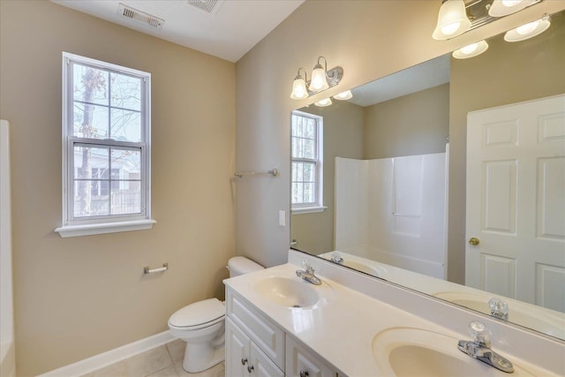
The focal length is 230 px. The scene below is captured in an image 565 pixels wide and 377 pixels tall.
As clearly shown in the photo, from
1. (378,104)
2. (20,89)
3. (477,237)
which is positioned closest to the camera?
(477,237)

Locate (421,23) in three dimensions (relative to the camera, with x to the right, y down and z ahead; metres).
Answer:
(0.61, -0.73, 1.03)

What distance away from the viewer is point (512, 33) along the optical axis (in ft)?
2.66

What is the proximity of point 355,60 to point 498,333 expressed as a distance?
1.36m

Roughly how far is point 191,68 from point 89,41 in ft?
2.36

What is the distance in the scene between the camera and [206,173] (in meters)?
2.25

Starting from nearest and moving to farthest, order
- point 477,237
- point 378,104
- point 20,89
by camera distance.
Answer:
1. point 477,237
2. point 378,104
3. point 20,89

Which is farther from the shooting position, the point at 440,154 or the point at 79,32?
the point at 79,32

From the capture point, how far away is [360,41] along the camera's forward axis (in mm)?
1284

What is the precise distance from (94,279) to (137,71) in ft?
5.45

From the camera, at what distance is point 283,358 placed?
3.14 feet

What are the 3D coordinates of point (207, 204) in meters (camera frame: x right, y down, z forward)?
(-0.72, 0.15, 2.27)

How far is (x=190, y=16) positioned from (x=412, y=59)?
5.22 ft

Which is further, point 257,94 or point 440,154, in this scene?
point 257,94

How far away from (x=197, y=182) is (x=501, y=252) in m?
2.11

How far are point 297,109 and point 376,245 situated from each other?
1.06 m

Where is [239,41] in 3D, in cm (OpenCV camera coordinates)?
(-37, -128, 205)

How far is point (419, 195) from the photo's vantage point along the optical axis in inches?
43.6

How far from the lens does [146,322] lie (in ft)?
6.48

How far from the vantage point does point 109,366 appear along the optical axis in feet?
5.85

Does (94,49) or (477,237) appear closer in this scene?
(477,237)

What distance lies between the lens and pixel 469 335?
854mm

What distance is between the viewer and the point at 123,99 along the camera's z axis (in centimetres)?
190
